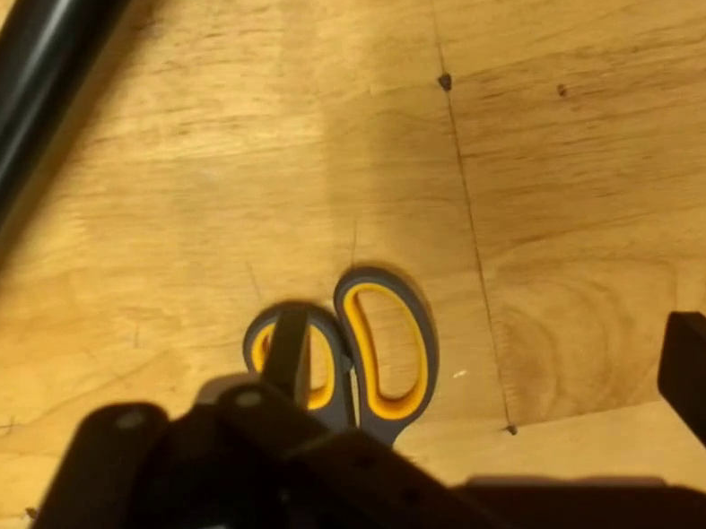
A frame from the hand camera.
| point (171,287) range from camera | 26.9 cm |
| depth at point (457,328) | 27.3 cm |
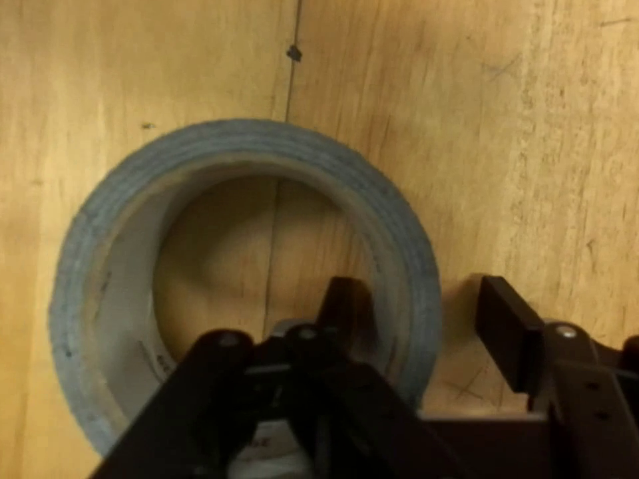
| point (365,85) range from camera | 16.4 cm |
| depth at point (458,91) | 16.5 cm |
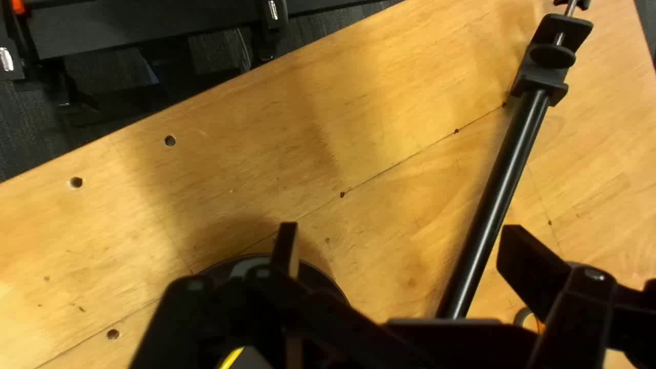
| point (451,345) range from camera | 8.8 cm |
| depth at point (486,58) | 41.3 cm |
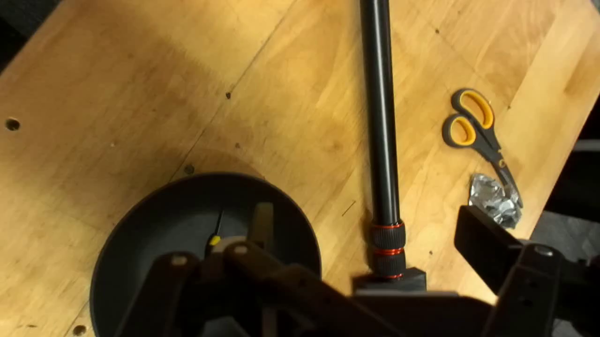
| point (403,92) range from camera | 39.5 cm |
| depth at point (27,91) | 26.4 cm |
